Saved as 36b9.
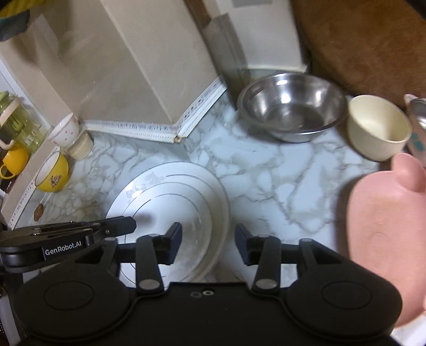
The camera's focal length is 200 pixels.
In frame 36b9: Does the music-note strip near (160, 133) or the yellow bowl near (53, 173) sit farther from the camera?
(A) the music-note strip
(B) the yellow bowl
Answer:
B
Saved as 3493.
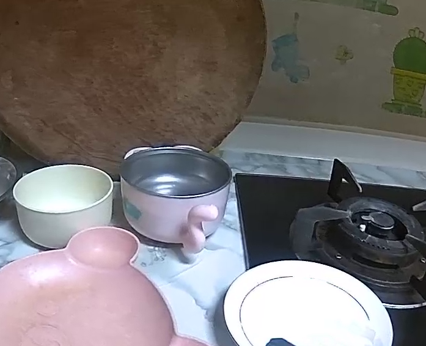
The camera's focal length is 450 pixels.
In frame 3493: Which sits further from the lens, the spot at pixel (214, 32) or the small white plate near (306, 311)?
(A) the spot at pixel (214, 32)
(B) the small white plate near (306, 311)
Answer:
A
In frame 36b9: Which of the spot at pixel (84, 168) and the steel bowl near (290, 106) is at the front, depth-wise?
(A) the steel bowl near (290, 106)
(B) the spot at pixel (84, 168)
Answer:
A
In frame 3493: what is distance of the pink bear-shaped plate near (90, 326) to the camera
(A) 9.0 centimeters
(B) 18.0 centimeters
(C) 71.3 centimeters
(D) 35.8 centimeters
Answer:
D
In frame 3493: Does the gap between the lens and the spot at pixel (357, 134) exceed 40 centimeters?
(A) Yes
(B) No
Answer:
A
